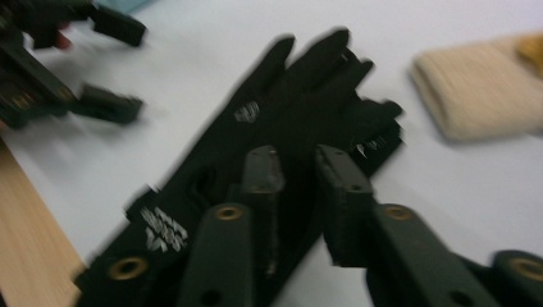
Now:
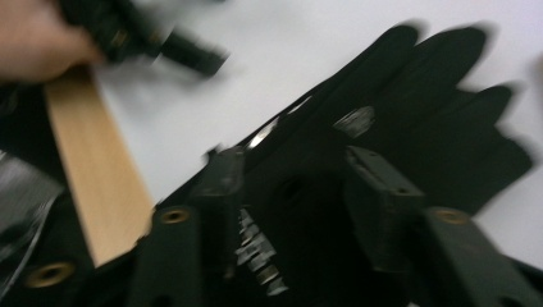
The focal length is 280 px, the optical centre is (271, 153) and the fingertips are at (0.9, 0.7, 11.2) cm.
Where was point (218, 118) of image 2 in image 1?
[144, 161]
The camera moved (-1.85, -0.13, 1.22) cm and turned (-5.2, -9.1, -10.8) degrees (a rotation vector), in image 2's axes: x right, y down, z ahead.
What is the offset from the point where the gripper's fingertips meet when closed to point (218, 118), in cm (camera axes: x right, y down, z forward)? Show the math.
Match in image 1: (144, 161)
Lens distortion: small
Without the rotation = (144, 161) rotated by (5.2, 9.1, 10.8) degrees = (197, 117)
Shift in x = 197 - 218 = -21 px
Pixels from centre = 197 - 271 = -74 px
Depth = (focal length * move right - pixels from centre * move ahead) / shift = (280 * (-1.85) - (-74) * 1.22) / (-21) = (-518 - (-90.28)) / (-21) = -427.72 / (-21) = 20.4 cm
Right of the camera = (x - centre x) * depth / focal length = (218 - 271) * 20.4 / 280 = -3.9 cm
Down from the camera = (y - centre y) * depth / focal length = (118 - 153) * 20.4 / 280 = -2.5 cm
Offset = (right, down, depth) - fingertips = (-3.9, -2.5, 20.4) - (0.9, 0.7, 11.2) = (-4.8, -3.2, 9.2) cm
Would the fingertips close on that exact spot? no
